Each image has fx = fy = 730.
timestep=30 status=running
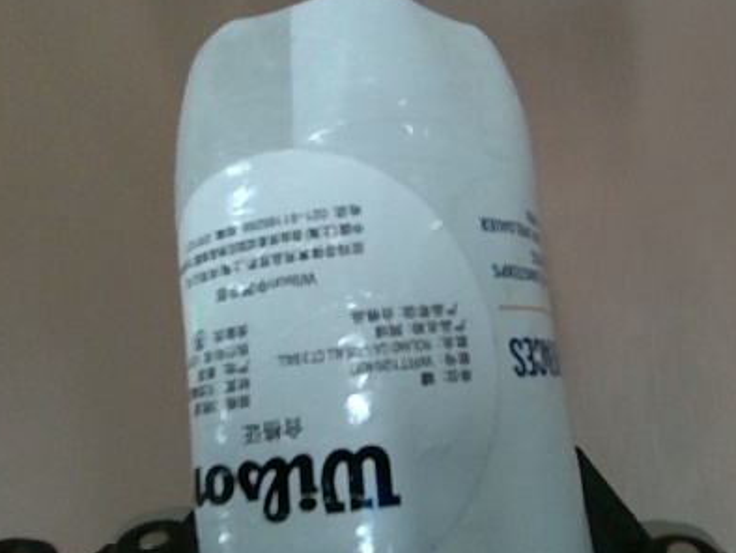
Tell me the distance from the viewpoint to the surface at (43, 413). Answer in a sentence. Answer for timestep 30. The camera is 29.8 cm from the surface at (43, 413).
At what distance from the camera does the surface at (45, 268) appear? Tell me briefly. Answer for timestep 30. Depth: 27.8 cm.
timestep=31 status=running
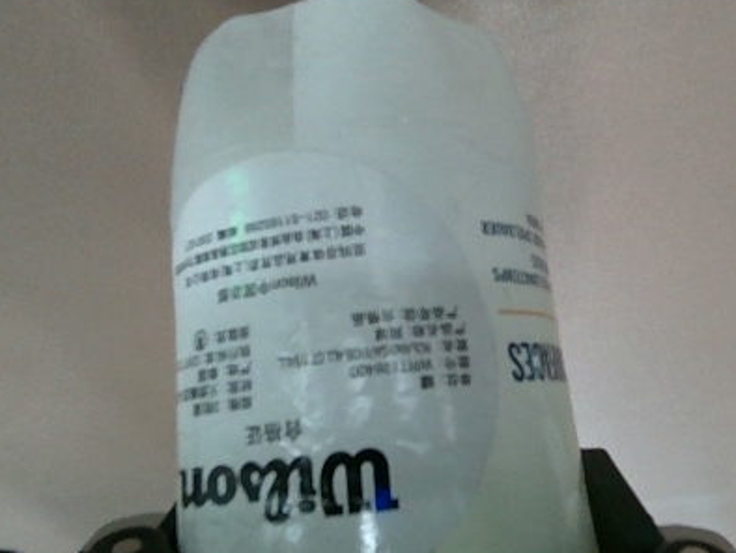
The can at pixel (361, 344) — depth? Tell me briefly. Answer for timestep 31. Around 10.6 cm.
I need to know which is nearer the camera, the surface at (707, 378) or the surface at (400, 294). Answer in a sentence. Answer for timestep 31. That would be the surface at (400, 294).
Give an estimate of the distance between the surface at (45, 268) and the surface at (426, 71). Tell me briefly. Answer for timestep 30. About 20.2 cm apart.
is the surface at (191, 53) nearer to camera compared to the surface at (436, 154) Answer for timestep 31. no
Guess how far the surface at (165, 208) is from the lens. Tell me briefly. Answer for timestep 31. 25.7 cm from the camera.
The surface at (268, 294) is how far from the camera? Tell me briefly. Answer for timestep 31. 11.0 cm from the camera.
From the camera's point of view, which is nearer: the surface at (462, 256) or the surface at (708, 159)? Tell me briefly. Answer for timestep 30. Looks like the surface at (462, 256).
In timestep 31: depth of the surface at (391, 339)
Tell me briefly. Roughly 10.6 cm from the viewpoint.
